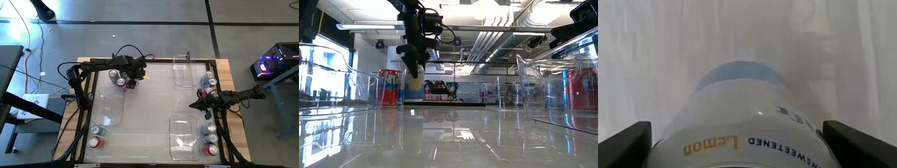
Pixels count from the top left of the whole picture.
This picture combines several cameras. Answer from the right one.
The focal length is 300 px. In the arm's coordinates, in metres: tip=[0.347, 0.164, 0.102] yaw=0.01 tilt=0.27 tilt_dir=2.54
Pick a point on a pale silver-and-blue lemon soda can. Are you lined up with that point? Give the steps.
Pale silver-and-blue lemon soda can: pixel (748, 165)
Where the gripper would land: (741, 136)
Offset right in the picture ≈ 0.007 m
Offset up in the picture ≈ 0.007 m (measured in the arm's xy plane; from this camera angle, the point appears below the landing spot)
Picture right, in the arm's axes = (cos(yaw), sin(yaw)) = (cos(0.01), sin(0.01)) = (1.000, 0.010)
Picture up, in the arm's axes = (-sin(yaw), cos(yaw)) = (-0.010, 1.000)
Move = offset right × picture right + offset up × picture up = 0.007 × (1.000, 0.010) + 0.007 × (-0.010, 1.000) = (0.007, 0.007) m
Goal = tip + move = (0.347, 0.164) + (0.007, 0.007) = (0.354, 0.171) m
Length of the move = √(0.007² + 0.007²) = 0.010 m
Lined up (within 0.02 m)? 0.010 < 0.02, so yes
